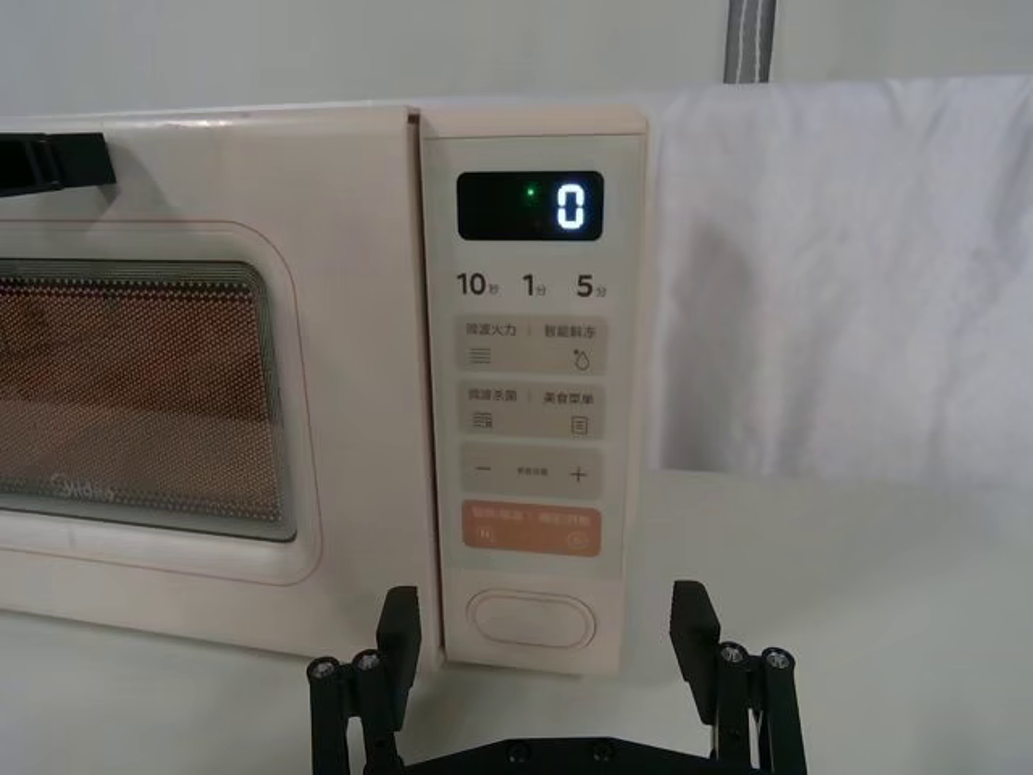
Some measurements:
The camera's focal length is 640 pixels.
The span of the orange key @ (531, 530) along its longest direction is 59 millimeters.
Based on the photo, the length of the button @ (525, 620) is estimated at 58 millimeters.
